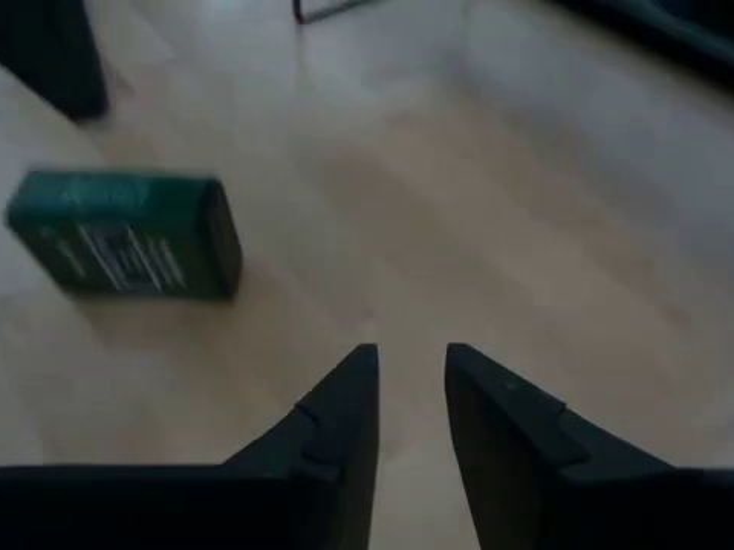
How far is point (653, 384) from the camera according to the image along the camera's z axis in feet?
0.721

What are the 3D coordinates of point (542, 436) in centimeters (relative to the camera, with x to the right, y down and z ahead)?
(2.3, 2.1, 6.4)

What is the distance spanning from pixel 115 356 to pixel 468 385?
18.9cm

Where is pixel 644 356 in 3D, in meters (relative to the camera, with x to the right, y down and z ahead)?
(0.128, 0.038, 0.228)

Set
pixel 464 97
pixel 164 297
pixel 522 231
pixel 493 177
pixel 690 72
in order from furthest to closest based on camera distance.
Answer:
pixel 690 72
pixel 464 97
pixel 493 177
pixel 522 231
pixel 164 297

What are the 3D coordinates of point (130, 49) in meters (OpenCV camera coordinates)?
(-0.179, -0.170, 0.372)

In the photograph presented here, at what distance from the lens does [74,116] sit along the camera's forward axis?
156 mm

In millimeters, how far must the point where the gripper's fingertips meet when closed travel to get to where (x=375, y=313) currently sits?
129

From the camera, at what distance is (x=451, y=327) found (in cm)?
23.5

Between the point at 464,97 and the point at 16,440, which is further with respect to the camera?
the point at 464,97

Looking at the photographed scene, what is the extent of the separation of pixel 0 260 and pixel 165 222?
0.406ft

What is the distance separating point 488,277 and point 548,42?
24.6 centimetres

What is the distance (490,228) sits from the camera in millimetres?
272

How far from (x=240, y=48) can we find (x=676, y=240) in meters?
0.325

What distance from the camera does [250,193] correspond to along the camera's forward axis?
0.284 metres

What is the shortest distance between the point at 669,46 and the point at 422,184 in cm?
25.1

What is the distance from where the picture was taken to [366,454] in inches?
2.97

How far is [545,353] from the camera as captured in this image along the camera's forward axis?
0.228 m

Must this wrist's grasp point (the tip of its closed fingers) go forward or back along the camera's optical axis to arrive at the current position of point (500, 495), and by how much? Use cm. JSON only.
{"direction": "back", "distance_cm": 3.6}

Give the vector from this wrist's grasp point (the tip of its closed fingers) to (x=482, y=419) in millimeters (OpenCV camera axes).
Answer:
(9, 4, -29)

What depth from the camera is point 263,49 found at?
375 mm

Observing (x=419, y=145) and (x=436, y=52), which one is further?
(x=436, y=52)

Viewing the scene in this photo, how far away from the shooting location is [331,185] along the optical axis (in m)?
0.289

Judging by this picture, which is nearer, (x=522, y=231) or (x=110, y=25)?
(x=522, y=231)

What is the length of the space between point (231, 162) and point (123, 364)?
0.137 m

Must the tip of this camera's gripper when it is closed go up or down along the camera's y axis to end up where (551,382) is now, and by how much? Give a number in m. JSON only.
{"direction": "down", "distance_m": 0.029}

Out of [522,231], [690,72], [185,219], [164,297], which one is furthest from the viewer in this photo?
[690,72]
